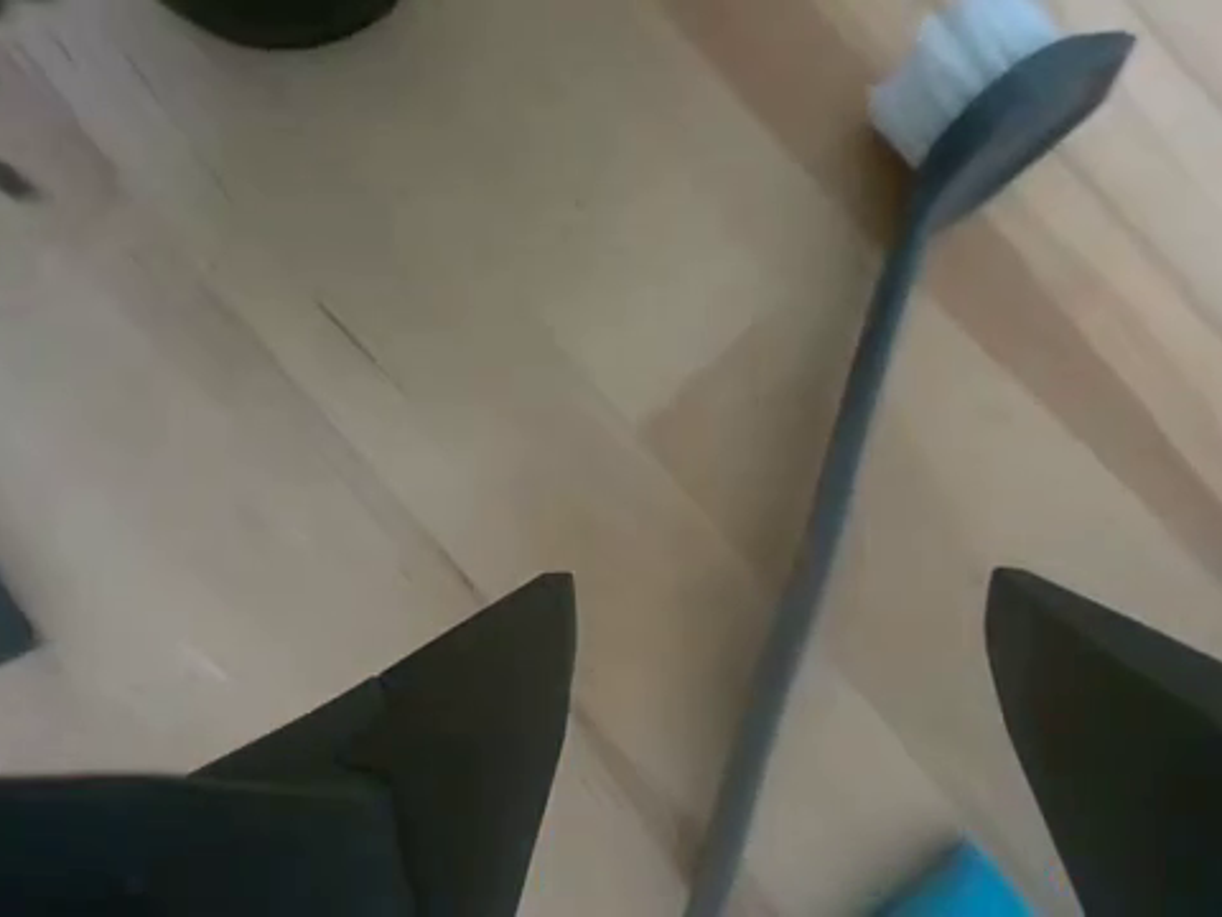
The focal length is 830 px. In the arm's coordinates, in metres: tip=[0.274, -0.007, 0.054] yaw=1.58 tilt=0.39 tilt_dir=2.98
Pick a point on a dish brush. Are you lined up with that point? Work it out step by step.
Dish brush: pixel (838, 482)
Where the gripper would land: (737, 559)
Gap right in the image ≈ 0.022 m
Gap up in the image ≈ 0.017 m
Image right, in the arm's axes = (cos(yaw), sin(yaw)) = (cos(1.58), sin(1.58)) = (-0.009, 1.000)
Image up, in the arm's axes = (-sin(yaw), cos(yaw)) = (-1.000, -0.009)
Move = gap right * image right + gap up * image up = 0.022 * (-0.009, 1.000) + 0.017 * (-1.000, -0.009) = (-0.017, 0.022) m
Goal = tip + move = (0.274, -0.007) + (-0.017, 0.022) = (0.257, 0.015) m
Distance to move = sqrt((-0.017)^2 + 0.022^2) = 0.028 m
Lined up (within 0.02 m)? 0.028 >= 0.02, so no
